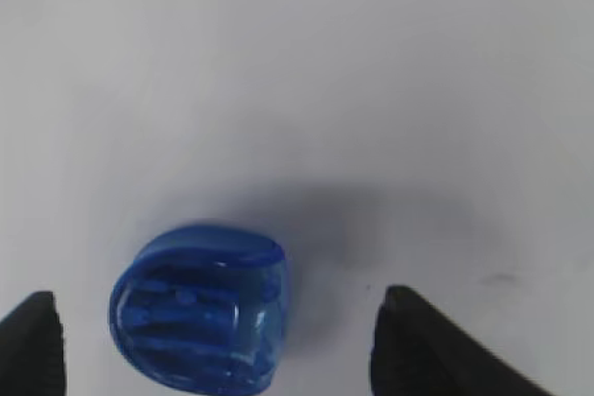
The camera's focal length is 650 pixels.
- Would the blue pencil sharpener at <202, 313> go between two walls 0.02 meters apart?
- Nope
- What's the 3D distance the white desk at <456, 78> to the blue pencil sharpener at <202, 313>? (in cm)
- Roughly 7.8 centimeters in a straight line.
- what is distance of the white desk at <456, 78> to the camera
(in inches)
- Depth: 5.7 inches.
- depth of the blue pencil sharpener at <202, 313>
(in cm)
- It's 14.8 centimeters away.
